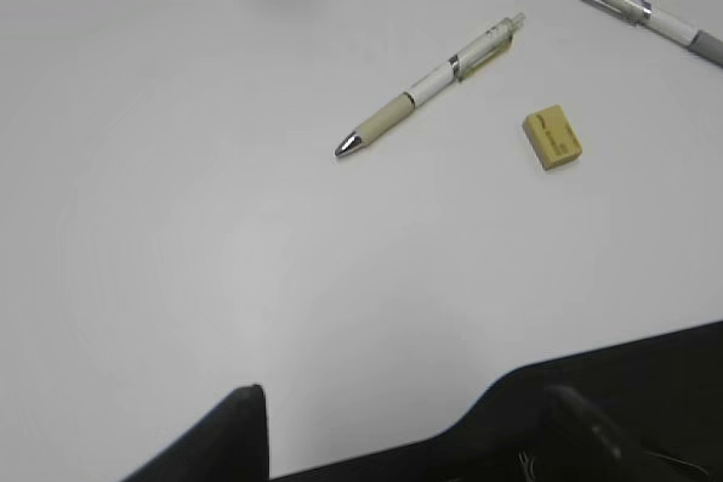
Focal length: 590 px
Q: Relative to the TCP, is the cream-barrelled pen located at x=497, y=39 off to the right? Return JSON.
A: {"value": true}
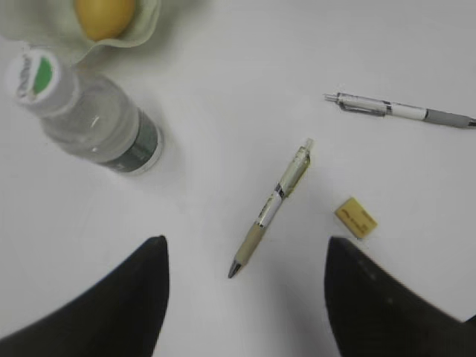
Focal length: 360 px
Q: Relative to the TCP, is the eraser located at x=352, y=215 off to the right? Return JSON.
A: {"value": true}
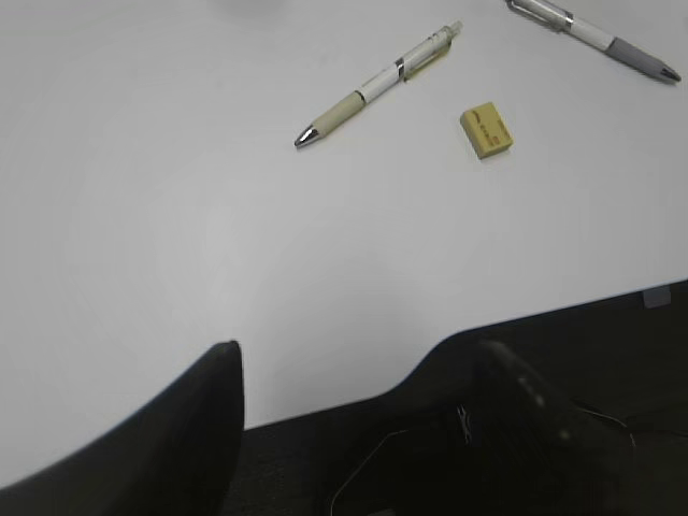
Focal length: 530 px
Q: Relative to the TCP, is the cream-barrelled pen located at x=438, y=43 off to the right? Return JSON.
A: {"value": true}
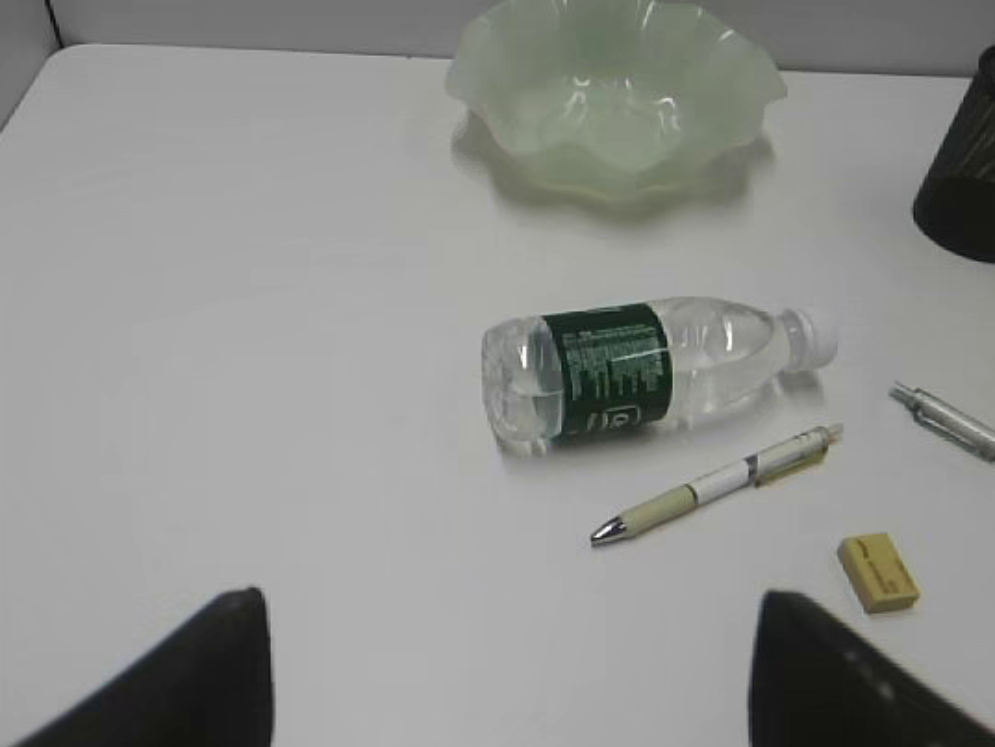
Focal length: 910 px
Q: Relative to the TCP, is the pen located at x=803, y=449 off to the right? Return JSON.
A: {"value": true}
